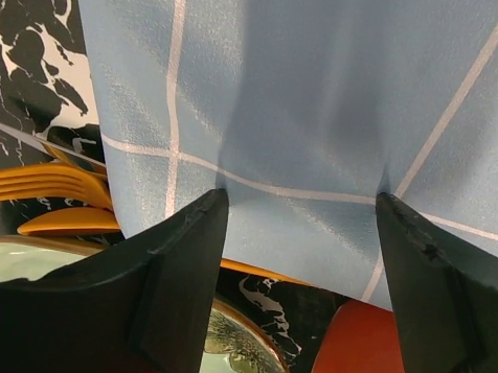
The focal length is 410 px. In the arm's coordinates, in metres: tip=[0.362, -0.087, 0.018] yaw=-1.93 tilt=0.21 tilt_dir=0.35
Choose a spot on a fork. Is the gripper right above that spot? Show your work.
Fork: pixel (50, 179)
Spot straight below the gripper: (302, 199)
Offset right in the image ≈ -0.106 m
Offset up in the image ≈ -0.008 m (measured in the arm's xy plane; from this camera angle, the point appears above the landing spot)
Image right, in the arm's axes = (cos(yaw), sin(yaw)) = (cos(-1.93), sin(-1.93)) = (-0.352, -0.936)
Image up, in the arm's axes = (-sin(yaw), cos(yaw)) = (0.936, -0.352)
Move = offset right × image right + offset up × image up = -0.106 × (-0.352, -0.936) + (-0.008) × (0.936, -0.352) = (0.030, 0.102) m
Goal = tip + move = (0.362, -0.087) + (0.030, 0.102) = (0.392, 0.015) m
Distance to move = √(0.030² + 0.102²) = 0.106 m
Lined up (within 0.02 m)? 0.106 ≥ 0.02, so no
